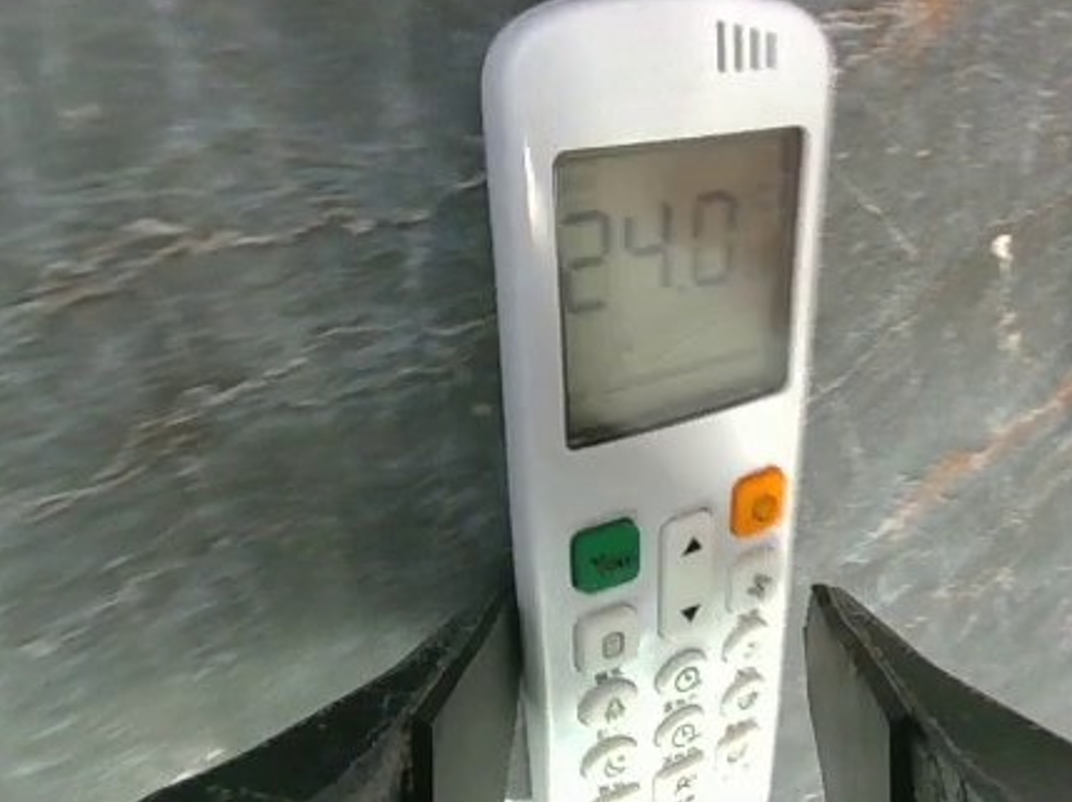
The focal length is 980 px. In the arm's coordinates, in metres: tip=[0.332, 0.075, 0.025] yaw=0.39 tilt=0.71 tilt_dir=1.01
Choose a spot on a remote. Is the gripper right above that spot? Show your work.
Remote: at (658, 113)
Going straight down, the gripper lands at: (658, 608)
Offset right in the picture: about -0.003 m
Offset up in the picture: about 0.072 m
Picture right, in the arm's axes = (cos(yaw), sin(yaw)) = (cos(0.39), sin(0.39)) = (0.925, 0.380)
Picture up, in the arm's axes = (-sin(yaw), cos(yaw)) = (-0.380, 0.925)
Move = offset right * picture right + offset up * picture up = -0.003 * (0.925, 0.380) + 0.072 * (-0.380, 0.925) = (-0.030, 0.065) m
New position = tip + move = (0.332, 0.075) + (-0.030, 0.065) = (0.302, 0.140) m
Distance to move = sqrt((-0.030)^2 + 0.065^2) = 0.072 m
Lined up (within 0.02 m)? 0.072 >= 0.02, so no
